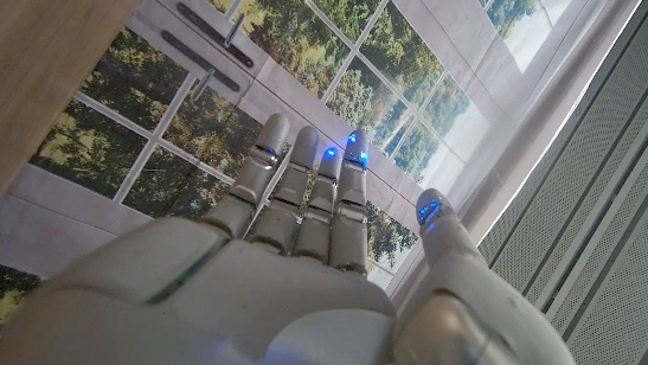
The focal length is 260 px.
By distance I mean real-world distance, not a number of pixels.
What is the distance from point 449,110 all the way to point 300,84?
0.358 m

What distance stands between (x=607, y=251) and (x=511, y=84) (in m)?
0.836

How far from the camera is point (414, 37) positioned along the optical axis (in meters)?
0.549

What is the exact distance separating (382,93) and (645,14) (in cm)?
176.0

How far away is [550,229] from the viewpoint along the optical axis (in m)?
1.101

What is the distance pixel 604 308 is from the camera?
850 millimetres

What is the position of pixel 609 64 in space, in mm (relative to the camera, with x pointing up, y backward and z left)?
(555, -1225, -1455)

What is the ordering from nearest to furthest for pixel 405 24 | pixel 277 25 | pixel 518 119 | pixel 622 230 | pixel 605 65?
1. pixel 277 25
2. pixel 405 24
3. pixel 518 119
4. pixel 622 230
5. pixel 605 65

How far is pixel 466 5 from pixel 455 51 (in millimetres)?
88

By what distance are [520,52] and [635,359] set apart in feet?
3.263

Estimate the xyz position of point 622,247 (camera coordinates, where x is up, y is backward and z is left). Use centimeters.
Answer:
(-22.7, -88.6, -114.0)

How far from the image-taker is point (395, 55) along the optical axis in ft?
1.792

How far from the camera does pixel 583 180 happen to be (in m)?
1.089

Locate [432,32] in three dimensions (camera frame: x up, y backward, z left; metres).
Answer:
(0.295, -0.557, -0.236)

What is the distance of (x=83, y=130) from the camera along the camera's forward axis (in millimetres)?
437

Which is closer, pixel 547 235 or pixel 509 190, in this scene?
pixel 509 190

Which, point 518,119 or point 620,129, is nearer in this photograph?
point 518,119

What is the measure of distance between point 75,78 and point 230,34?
0.213 m

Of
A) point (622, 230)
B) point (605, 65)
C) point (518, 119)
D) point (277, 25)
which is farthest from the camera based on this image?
point (605, 65)

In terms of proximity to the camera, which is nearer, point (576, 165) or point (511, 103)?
point (511, 103)

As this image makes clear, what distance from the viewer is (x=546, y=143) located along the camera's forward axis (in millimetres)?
692

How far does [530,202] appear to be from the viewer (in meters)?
1.228

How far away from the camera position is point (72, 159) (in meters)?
0.442
